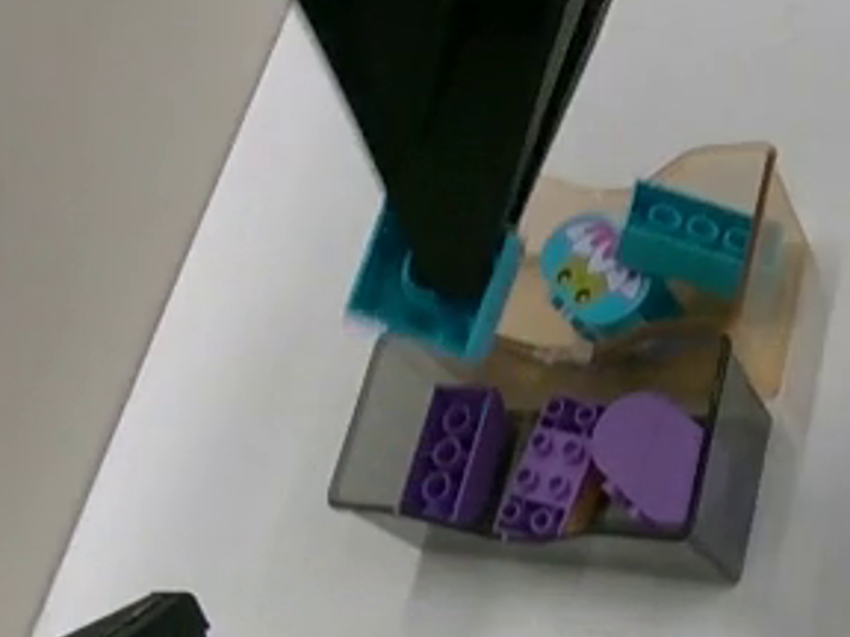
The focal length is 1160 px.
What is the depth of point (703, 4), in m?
0.567
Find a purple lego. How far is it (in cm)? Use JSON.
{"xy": [461, 446], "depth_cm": 49.9}
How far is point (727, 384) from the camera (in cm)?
40.8
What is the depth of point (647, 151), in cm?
54.4
